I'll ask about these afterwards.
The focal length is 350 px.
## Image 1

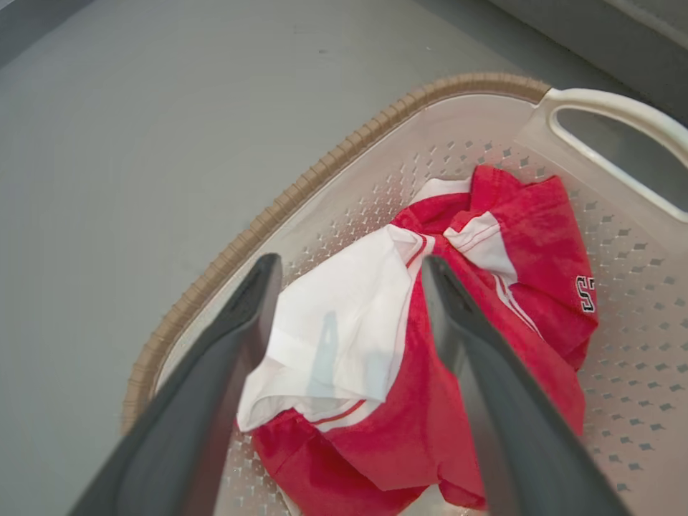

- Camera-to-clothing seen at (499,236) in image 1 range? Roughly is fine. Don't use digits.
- twenty-four centimetres
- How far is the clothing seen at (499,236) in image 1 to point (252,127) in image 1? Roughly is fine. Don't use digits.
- twenty-eight centimetres
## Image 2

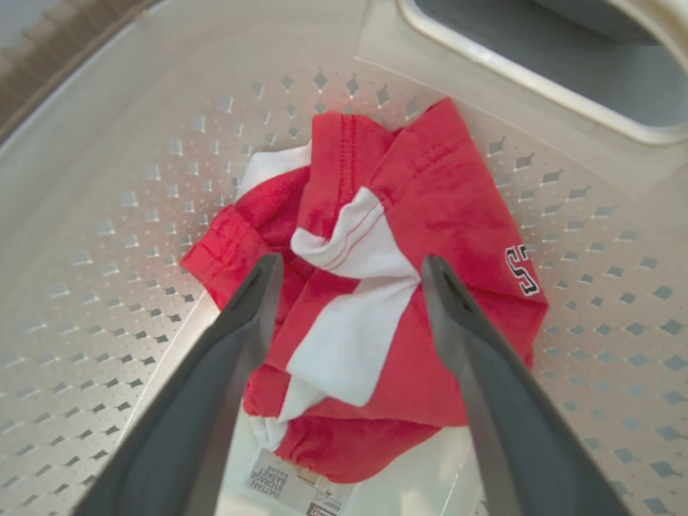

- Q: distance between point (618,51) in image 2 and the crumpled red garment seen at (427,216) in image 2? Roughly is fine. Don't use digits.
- thirty centimetres
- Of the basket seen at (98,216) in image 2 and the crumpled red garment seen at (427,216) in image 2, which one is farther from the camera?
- the crumpled red garment
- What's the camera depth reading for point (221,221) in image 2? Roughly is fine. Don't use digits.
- sixteen centimetres
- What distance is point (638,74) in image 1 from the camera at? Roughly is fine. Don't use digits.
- thirty centimetres
